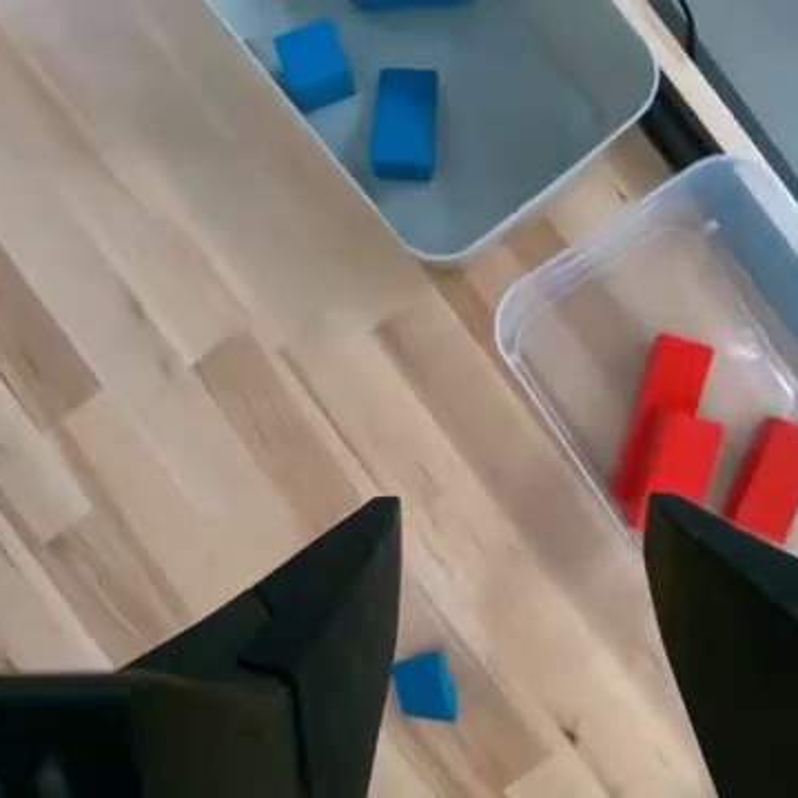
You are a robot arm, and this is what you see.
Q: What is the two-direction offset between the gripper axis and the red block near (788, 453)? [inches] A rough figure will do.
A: It's 6 inches right and 4 inches down.
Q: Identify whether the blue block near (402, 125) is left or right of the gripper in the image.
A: Going by the photo, left.
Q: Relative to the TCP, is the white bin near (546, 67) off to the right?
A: yes
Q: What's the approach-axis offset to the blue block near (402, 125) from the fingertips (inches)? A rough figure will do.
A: 12 inches in the pointing direction.
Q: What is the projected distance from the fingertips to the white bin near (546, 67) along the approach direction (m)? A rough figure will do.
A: Approx. 0.33 meters.
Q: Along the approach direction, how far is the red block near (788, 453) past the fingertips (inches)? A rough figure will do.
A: The red block near (788, 453): 10 inches.
